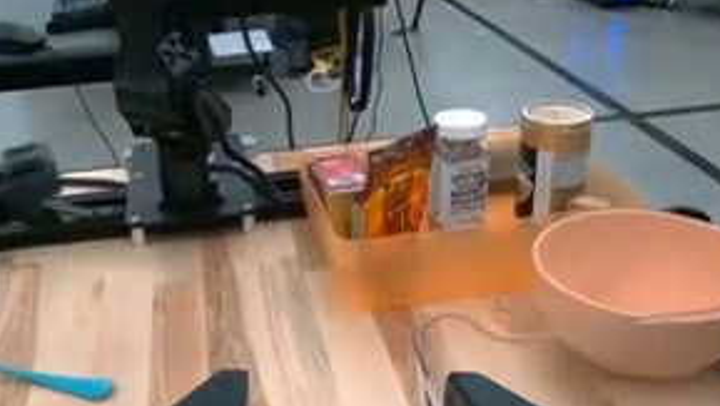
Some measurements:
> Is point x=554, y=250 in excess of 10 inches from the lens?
Yes.
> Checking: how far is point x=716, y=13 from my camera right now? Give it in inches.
Somewhere near 186.6 inches.
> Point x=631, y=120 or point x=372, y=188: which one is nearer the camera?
Closer: point x=372, y=188
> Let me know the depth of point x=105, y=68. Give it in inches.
Estimated at 45.6 inches.
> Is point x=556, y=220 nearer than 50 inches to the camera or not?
Yes.
